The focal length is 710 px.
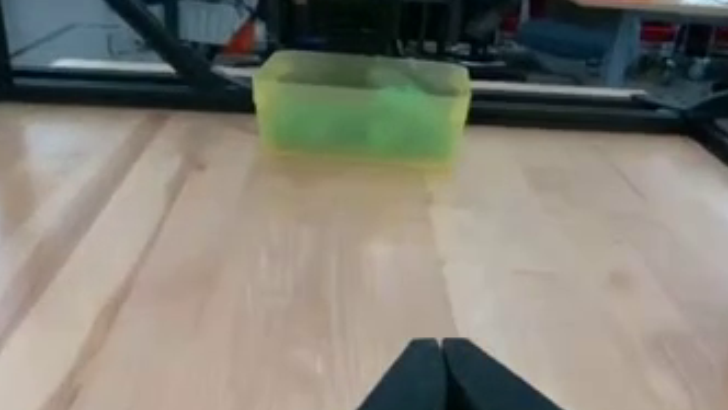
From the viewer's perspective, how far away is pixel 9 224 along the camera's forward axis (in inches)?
18.50

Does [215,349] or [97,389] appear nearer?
[97,389]

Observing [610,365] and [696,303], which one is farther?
[696,303]

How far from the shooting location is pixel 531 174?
2.017 feet

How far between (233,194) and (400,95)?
0.490 feet

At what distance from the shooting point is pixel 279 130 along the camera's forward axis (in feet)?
1.94

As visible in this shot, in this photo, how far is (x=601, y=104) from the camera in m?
0.76

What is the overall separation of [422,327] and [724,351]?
0.17 m

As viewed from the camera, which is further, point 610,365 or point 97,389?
point 610,365

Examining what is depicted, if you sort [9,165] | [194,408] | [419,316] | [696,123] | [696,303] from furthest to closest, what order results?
[696,123]
[9,165]
[696,303]
[419,316]
[194,408]

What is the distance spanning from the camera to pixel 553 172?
624mm

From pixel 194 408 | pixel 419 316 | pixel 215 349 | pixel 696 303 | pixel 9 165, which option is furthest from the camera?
pixel 9 165

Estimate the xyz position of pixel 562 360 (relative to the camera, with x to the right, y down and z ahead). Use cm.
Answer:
(10.4, 8.2, 36.7)

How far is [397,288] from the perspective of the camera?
426mm

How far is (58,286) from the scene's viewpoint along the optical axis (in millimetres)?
404

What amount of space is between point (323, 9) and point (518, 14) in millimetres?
2940

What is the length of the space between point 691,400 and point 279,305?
22.0cm

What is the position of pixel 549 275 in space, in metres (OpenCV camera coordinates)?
(0.118, 0.045, 0.452)

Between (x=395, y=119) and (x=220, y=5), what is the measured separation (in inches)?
88.35

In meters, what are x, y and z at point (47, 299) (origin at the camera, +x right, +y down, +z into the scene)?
(-0.175, 0.052, 0.390)

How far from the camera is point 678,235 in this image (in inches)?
20.48

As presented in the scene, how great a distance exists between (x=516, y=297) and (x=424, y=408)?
35.7cm

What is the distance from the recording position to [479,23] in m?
3.39
